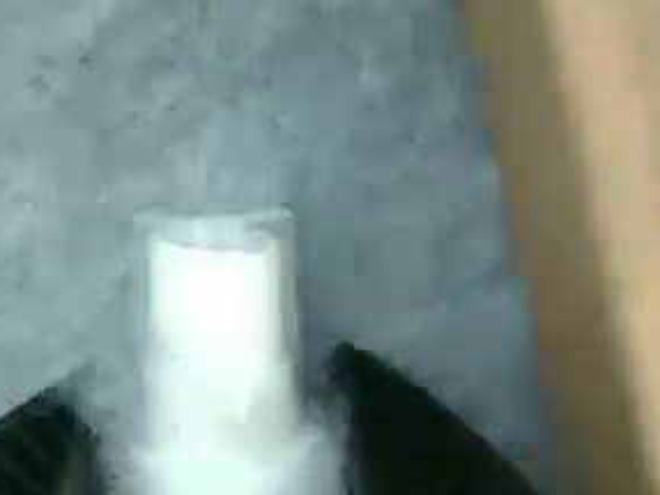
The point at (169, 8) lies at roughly 0.103 m from the camera.
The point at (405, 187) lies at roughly 0.109 m from the camera.
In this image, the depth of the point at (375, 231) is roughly 0.110 m.
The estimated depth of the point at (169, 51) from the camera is 0.104 m.
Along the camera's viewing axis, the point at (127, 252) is 0.108 m out.
